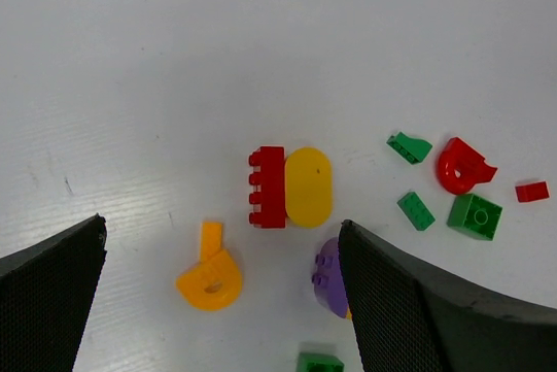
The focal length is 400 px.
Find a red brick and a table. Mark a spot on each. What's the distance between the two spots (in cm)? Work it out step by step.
Red brick: at (267, 187), depth ~ 31.4 cm
Table: at (114, 52), depth ~ 33.8 cm
Offset across the image ~ 16.9 cm
Depth offset = 33.8 - 31.4 = 2.4 cm
Distance = sqrt(offset across the image**2 + depth offset**2) = sqrt(16.9**2 + 2.4**2) = 17.1 cm
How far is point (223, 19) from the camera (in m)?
0.354
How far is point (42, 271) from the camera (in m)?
0.102
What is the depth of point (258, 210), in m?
0.324
